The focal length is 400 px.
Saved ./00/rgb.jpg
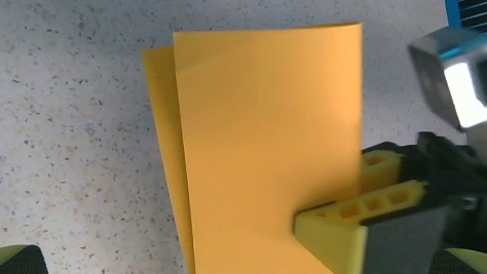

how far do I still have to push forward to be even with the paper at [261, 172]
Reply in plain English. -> Estimated 9.1 cm.
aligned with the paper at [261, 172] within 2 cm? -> No
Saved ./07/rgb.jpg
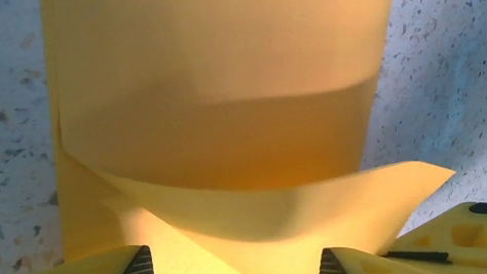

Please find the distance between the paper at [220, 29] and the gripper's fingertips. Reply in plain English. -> approx 5.5 cm
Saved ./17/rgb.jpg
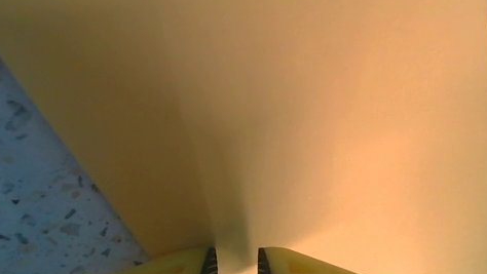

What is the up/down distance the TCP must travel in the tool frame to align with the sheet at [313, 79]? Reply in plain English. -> Approximately 4.2 cm up.
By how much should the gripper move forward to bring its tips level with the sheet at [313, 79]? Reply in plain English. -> Estimated 1.3 cm.
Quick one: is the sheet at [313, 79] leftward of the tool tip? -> No
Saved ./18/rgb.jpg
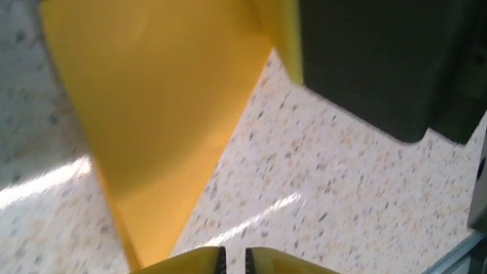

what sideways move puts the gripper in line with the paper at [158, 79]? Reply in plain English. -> Estimate: 2.3 cm to the left.
